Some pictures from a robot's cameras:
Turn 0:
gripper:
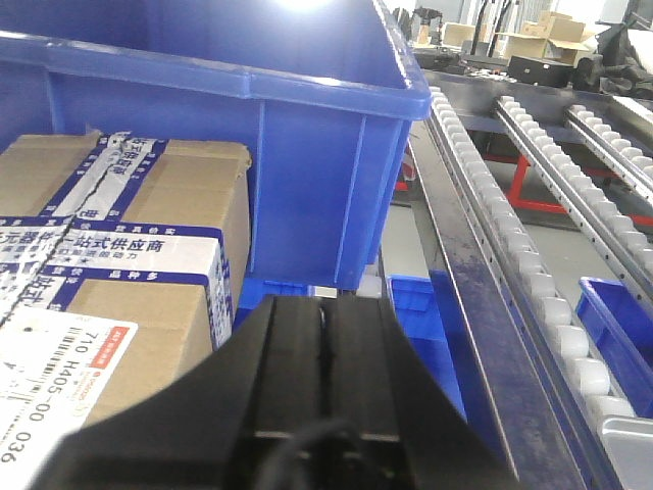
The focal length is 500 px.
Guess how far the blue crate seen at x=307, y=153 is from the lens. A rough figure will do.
I'd say 13in.

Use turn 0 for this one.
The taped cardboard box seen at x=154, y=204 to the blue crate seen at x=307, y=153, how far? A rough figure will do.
Approximately 4in.

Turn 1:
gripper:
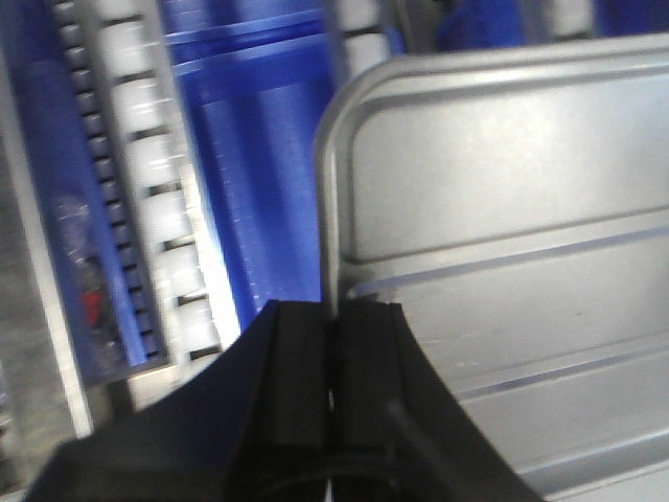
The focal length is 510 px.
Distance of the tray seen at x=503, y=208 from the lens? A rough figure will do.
It's 5in away.

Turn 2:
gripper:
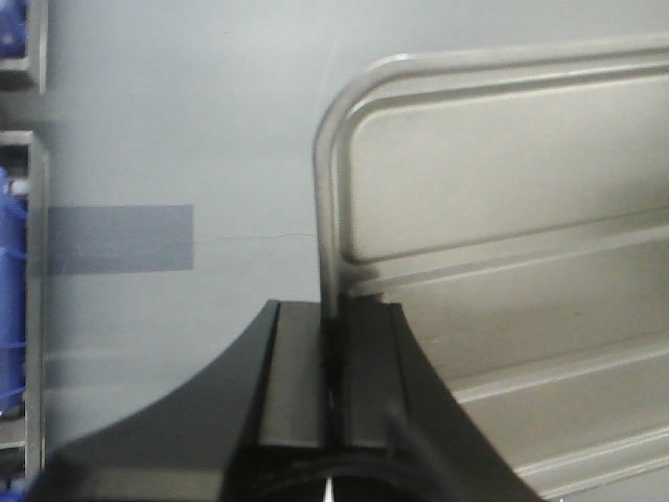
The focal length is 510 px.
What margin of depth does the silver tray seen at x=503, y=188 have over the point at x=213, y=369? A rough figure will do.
My estimate is 2in.

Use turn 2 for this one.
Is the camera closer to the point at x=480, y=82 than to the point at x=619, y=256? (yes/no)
Yes.

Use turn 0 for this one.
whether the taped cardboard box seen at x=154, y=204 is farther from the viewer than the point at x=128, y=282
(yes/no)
Yes.

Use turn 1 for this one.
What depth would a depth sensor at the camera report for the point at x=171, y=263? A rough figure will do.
I'd estimate 12in.

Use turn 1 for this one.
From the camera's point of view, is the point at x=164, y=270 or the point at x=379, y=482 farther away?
I'd go with the point at x=164, y=270.

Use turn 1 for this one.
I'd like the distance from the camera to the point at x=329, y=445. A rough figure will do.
The point at x=329, y=445 sits about 3in away.

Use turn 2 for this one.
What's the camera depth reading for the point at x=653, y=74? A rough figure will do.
Somewhere near 6in.

